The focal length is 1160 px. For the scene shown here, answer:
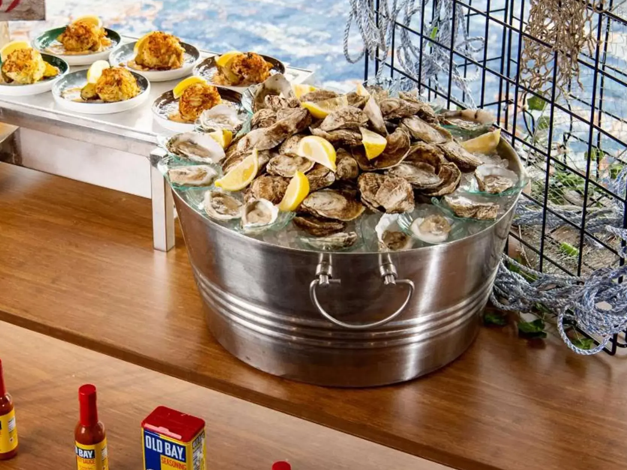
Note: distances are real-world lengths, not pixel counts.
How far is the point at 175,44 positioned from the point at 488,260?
674mm

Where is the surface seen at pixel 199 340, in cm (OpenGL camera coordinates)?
(-14, -13, -142)

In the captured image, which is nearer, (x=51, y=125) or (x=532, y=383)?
(x=532, y=383)

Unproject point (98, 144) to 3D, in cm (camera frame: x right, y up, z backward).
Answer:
(-30, 13, -161)

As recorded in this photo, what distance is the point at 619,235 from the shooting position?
53.3 inches

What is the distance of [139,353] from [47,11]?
303 centimetres

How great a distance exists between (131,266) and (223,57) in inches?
13.6

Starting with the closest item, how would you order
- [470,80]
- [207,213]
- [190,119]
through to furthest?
[207,213] → [190,119] → [470,80]

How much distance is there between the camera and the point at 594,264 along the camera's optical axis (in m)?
1.47

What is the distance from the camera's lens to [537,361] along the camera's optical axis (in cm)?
139

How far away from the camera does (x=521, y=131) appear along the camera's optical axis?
190 cm

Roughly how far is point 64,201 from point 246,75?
34cm

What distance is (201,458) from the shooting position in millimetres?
1512

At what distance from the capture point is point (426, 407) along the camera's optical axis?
130 cm

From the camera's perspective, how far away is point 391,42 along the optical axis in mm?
1637

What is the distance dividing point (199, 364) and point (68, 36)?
0.67 m

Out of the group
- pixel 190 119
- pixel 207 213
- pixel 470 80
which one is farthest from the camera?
pixel 470 80

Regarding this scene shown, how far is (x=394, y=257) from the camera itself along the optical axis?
1.18 meters

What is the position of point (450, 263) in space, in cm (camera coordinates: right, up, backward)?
(14, -3, -122)

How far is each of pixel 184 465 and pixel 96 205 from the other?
18.0 inches

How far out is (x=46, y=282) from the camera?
4.99ft

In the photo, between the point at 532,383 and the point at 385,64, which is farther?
the point at 385,64
